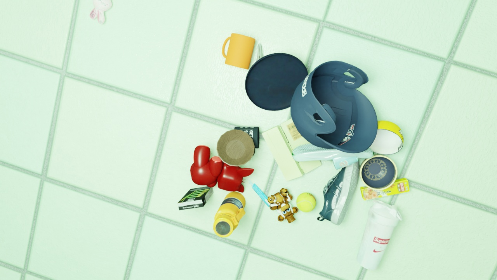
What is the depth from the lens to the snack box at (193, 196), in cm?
117.9
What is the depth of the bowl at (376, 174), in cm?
113.7
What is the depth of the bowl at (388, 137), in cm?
110.4
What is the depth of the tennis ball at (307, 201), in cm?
118.0
